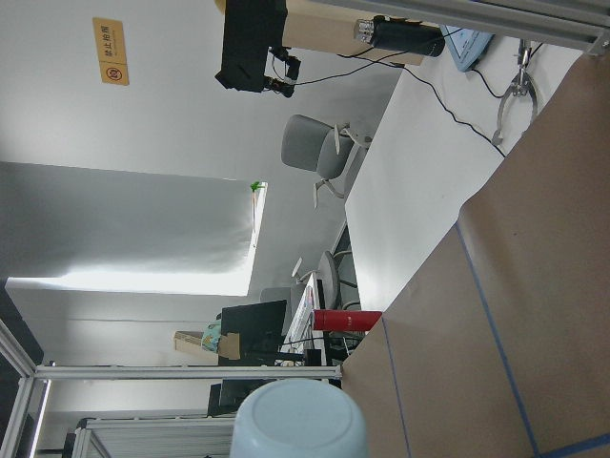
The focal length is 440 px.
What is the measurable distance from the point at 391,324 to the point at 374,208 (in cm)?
53.4

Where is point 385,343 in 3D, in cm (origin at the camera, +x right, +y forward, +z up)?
(19.9, 110.4, -29.1)

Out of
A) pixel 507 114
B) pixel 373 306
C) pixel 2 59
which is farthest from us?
pixel 2 59

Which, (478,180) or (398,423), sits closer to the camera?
(478,180)

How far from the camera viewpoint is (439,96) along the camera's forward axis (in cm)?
111.6

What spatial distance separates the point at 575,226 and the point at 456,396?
391 millimetres

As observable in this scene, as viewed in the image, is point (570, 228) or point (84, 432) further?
point (84, 432)

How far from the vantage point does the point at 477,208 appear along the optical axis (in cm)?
75.4

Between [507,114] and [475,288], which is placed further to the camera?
[507,114]

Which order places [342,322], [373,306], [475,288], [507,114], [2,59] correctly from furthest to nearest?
[2,59] > [373,306] > [342,322] > [507,114] > [475,288]

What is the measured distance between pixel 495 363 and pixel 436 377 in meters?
0.193

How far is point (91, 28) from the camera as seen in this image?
2.394 meters

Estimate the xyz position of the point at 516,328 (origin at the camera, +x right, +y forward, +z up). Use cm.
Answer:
(30.8, 64.7, -14.9)

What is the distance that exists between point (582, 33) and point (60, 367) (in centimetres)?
142.7

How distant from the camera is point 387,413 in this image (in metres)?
1.067

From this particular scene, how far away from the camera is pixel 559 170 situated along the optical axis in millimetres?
582

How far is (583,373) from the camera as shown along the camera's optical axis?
52.7 centimetres

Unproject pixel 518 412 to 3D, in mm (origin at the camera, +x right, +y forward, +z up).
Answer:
(305, 633, -266)

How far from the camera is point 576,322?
54.1cm

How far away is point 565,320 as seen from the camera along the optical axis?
558 mm

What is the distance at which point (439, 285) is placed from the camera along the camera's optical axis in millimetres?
867

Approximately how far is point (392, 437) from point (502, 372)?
466 millimetres

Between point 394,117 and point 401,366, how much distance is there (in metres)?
0.773
